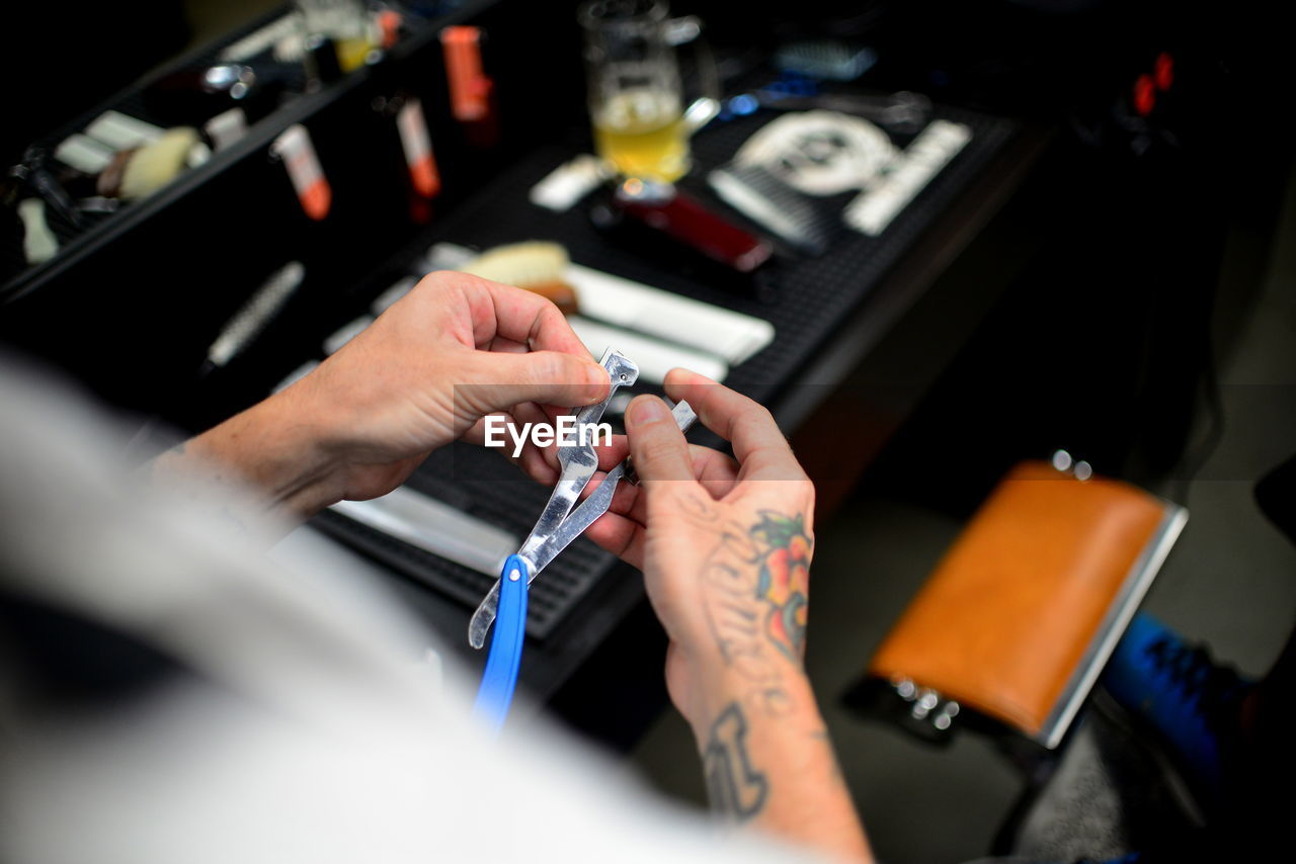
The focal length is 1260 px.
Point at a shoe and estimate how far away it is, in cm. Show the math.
Pixel: (1180, 701)
Edges: (1130, 623), (1226, 779)
Size in the image = sqrt((1226 - 1130)^2 + (779 - 623)^2) = 183 px
Physical size: about 18.0 cm
Distance from the camera = focal length * physical size / size in the image = 1260 * 18.0 / 183 = 123.9 cm
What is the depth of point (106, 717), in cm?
83.0
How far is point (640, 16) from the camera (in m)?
1.419
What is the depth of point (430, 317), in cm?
93.0
